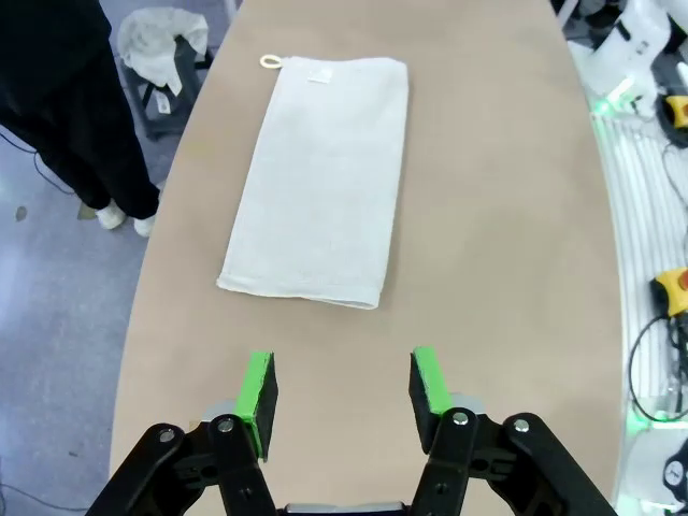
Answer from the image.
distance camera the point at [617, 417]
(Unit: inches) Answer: About 14.6 in from the camera.
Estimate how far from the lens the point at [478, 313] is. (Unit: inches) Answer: Close to 16.1 in.
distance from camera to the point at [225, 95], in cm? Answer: Roughly 49.3 cm from the viewpoint.
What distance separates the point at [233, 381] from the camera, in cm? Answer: Approximately 38.1 cm.
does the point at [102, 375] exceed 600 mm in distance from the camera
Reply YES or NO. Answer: YES
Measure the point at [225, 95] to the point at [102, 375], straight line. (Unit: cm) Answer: About 119.9 cm apart.
